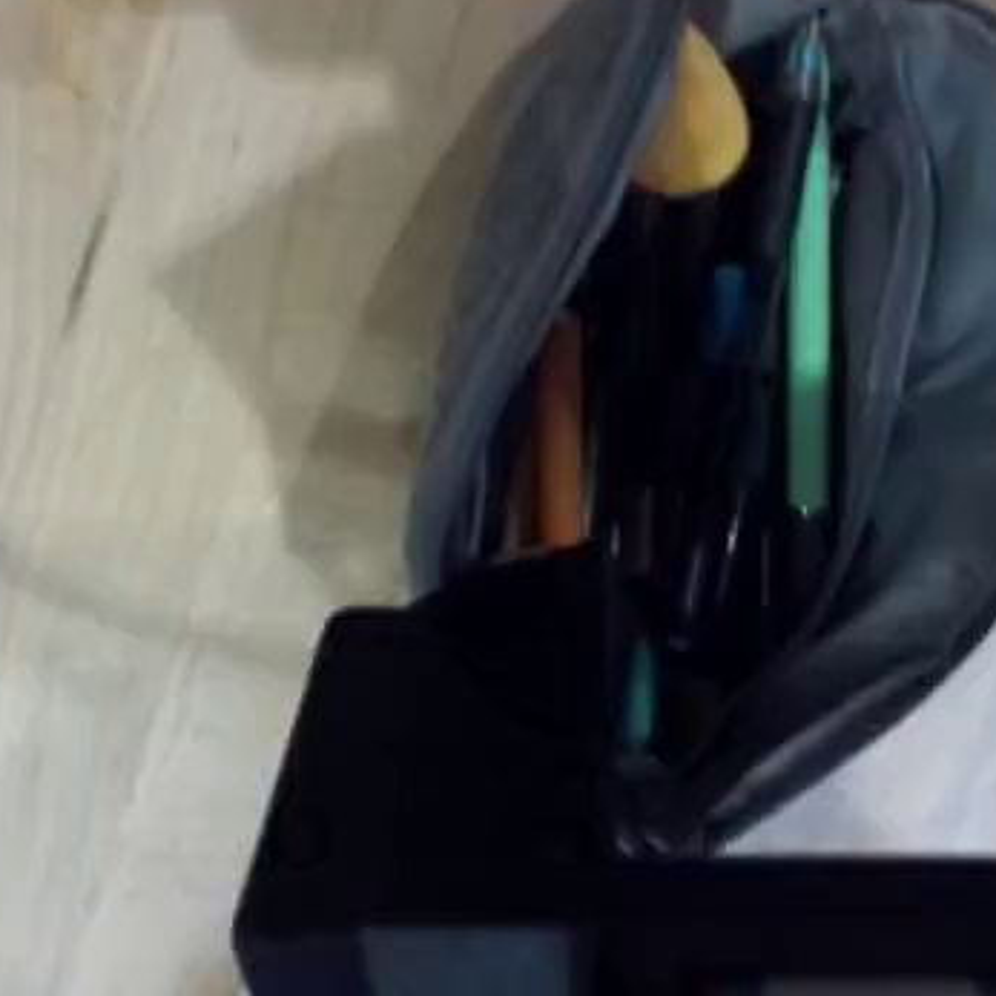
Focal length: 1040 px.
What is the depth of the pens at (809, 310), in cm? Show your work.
Real size ≈ 11.1 cm
Endpoints: (809, 33), (809, 515)
Size in the image = 515 − 33 = 482 px
Distance from the camera = focal length × real size ÷ size in the image = 1040 × 11.1 ÷ 482 = 24.0 cm
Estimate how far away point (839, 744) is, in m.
0.223
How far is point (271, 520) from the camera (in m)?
0.263
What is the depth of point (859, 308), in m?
0.250
